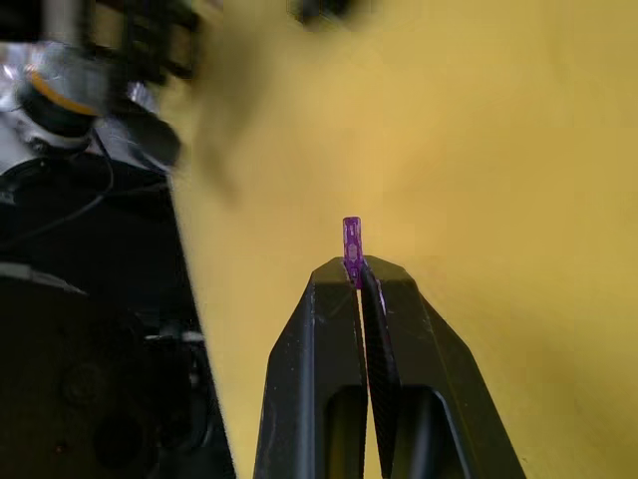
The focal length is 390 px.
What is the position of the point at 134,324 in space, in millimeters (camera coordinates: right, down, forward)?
(-135, 63, 279)

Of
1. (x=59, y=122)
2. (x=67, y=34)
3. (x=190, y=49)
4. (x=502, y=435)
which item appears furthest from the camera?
(x=59, y=122)

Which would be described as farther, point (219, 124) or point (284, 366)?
point (219, 124)

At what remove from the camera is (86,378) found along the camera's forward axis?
0.227 m

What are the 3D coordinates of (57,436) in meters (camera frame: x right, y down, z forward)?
(-0.139, 0.105, 0.203)

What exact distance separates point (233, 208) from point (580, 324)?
156mm

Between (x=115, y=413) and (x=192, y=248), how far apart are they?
108 mm

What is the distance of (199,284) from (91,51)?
0.126m

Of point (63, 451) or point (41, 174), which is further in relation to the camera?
point (41, 174)

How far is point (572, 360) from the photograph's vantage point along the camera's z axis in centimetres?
8.0

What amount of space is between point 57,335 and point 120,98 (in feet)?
0.474

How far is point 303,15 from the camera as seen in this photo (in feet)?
0.548

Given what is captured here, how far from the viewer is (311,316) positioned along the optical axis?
0.229ft

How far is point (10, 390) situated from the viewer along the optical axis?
0.647ft

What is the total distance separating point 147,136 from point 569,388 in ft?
0.655

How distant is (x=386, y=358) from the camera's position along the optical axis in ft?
0.215

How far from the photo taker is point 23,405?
198 mm

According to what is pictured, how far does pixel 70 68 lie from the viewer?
274 millimetres

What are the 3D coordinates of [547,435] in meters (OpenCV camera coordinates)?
(0.047, 0.041, 0.081)

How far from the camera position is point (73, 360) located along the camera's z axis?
0.745 feet

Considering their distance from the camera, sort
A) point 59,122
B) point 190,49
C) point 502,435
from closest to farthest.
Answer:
1. point 502,435
2. point 190,49
3. point 59,122

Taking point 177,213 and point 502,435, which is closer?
point 502,435

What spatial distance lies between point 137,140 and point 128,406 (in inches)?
6.31
